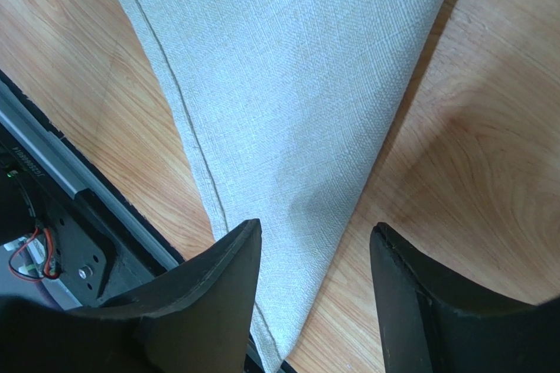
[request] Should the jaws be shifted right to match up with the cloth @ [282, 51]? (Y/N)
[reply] N
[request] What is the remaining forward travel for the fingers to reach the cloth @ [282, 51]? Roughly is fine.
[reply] 5 centimeters
